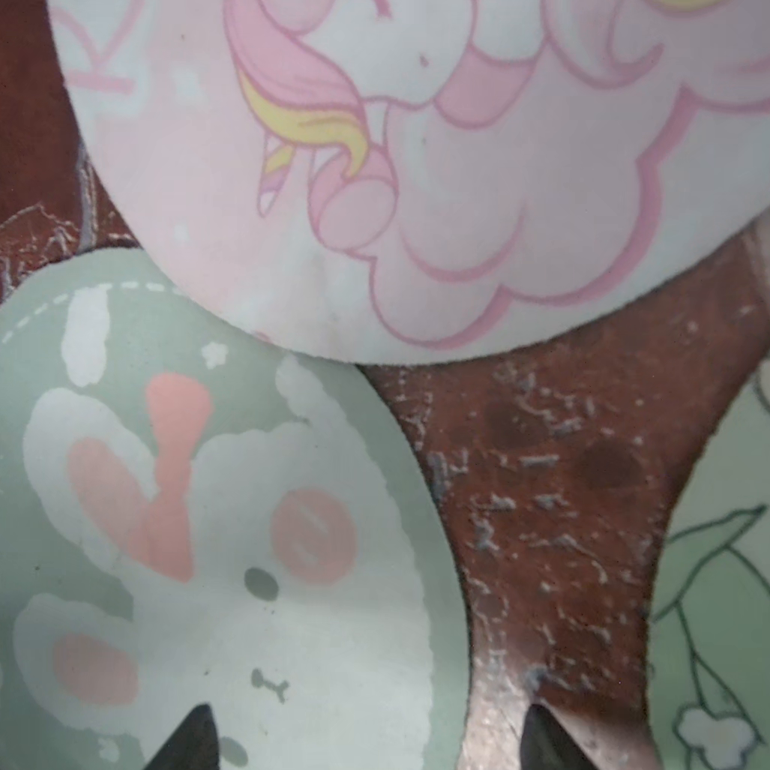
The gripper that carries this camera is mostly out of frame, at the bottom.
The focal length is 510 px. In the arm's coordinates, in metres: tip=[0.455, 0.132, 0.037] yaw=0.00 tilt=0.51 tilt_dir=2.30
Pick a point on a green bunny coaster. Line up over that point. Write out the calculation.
Green bunny coaster: at (202, 544)
Spot straight below the gripper: (397, 677)
Error right in the picture ≈ -0.052 m
Error up in the picture ≈ 0.023 m
Picture right, in the arm's axes = (cos(yaw), sin(yaw)) = (cos(0.00), sin(0.00)) = (1.000, 0.000)
Picture up, in the arm's axes = (-sin(yaw), cos(yaw)) = (0.000, 1.000)
Move = error right × picture right + error up × picture up = -0.052 × (1.000, 0.000) + 0.023 × (0.000, 1.000) = (-0.052, 0.023) m
Target = tip + move = (0.455, 0.132) + (-0.052, 0.023) = (0.403, 0.155) m
Length of the move = √((-0.052)² + 0.023²) = 0.057 m
Already lined up (within 0.02 m)? 0.057 ≥ 0.02, so no
